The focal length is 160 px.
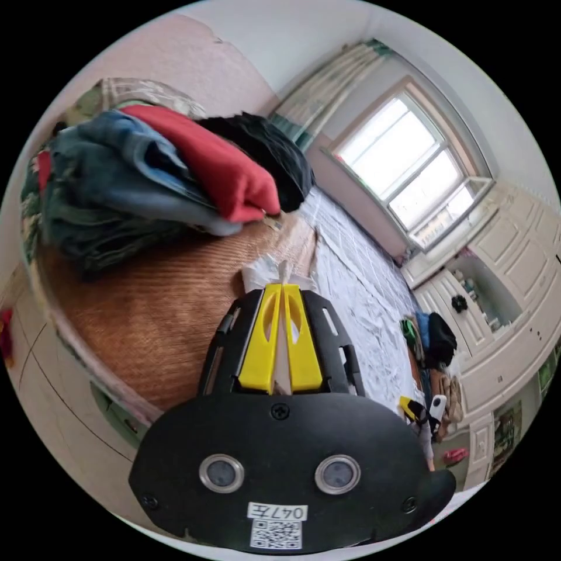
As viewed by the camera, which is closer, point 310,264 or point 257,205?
point 257,205

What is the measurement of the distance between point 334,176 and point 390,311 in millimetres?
3805

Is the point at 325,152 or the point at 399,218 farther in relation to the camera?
the point at 399,218

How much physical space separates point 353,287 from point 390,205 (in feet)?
14.846

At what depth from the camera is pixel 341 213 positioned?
351.6cm

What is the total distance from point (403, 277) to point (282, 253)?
4.881 m

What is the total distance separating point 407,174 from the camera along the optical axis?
10.722ft

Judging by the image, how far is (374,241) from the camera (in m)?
4.389

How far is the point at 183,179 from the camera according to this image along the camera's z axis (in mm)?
271

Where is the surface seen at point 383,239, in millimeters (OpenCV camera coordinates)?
(3108, -1428, 4416)

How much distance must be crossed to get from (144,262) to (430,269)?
16.997 feet

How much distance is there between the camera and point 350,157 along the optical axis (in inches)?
139.05

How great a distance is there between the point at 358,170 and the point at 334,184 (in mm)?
925

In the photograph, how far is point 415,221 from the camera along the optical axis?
402.1cm

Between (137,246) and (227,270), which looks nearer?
(137,246)

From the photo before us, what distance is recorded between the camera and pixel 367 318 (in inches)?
45.60

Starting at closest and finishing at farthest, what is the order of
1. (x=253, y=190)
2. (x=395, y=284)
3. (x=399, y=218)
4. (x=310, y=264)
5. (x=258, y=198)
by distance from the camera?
(x=253, y=190) < (x=258, y=198) < (x=310, y=264) < (x=395, y=284) < (x=399, y=218)

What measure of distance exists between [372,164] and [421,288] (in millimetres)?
3671

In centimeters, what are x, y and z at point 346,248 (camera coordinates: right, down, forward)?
(79.2, -45.7, 192.2)

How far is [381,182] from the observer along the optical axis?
12.231 feet

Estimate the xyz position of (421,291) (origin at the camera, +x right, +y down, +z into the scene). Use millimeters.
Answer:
(3640, 144, 3420)

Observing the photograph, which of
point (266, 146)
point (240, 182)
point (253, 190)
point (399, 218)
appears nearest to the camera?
point (240, 182)

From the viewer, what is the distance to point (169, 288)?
15.02 inches
